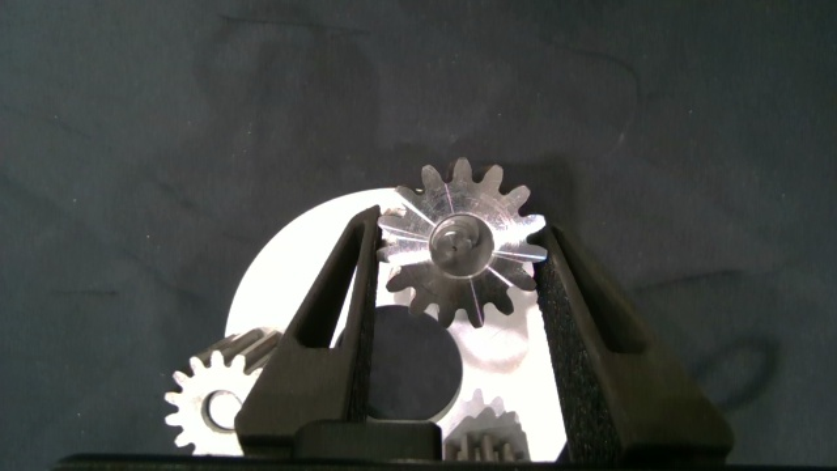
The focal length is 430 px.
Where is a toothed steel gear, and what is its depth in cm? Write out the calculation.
Location: (461, 253)
Endpoints: (462, 158), (462, 308)
Apparent size = 308 - 158 = 150 px
Actual size ≈ 3.7 cm
Depth = focal length * actual size / apparent size = 430 * 3.7 / 150 = 10.6 cm
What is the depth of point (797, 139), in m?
0.150
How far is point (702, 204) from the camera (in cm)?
15.4
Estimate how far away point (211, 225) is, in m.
0.170
